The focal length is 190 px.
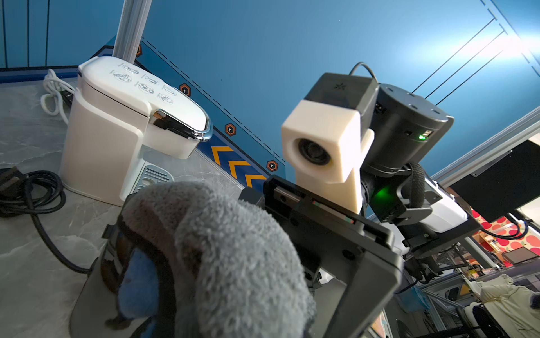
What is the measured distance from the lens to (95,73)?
26.9 cm

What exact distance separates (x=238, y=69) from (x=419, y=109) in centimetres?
54.8

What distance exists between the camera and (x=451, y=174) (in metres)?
0.613

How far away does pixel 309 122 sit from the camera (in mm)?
96

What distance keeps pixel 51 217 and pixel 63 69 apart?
0.430m

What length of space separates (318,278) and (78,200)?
47.2 centimetres

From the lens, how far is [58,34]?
46.1 cm

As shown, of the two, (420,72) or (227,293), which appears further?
(420,72)

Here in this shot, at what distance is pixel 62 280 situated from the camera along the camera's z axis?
11.21 inches

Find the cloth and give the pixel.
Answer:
[234,257]

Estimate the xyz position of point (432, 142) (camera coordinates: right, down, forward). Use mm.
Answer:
(159, -21, 178)

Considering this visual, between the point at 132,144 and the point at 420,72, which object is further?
the point at 420,72

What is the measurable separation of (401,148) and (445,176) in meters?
0.654

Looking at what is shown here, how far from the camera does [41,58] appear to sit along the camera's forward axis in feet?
1.512

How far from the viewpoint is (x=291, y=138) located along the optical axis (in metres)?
0.100

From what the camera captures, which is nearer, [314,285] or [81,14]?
[314,285]

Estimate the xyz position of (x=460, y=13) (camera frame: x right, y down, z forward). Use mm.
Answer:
(481, -349, 461)

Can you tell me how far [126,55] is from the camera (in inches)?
24.87
